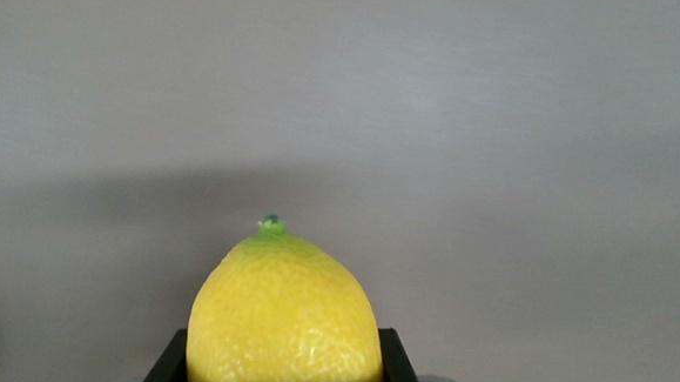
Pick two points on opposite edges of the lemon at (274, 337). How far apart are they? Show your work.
True size ≈ 5.7 cm
Opposite edges: (188, 337), (378, 337)
Size in the image = 378 - 188 = 190 px
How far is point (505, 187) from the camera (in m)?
0.284
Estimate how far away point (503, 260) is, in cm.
28.8
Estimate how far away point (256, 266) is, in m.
0.141
